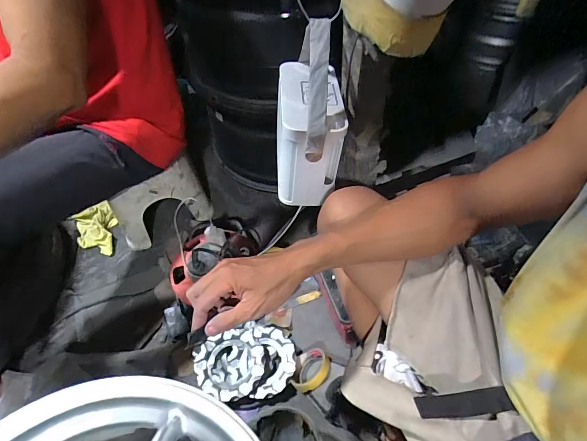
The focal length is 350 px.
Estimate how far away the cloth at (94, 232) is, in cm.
94.0
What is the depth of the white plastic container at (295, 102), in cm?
58.0
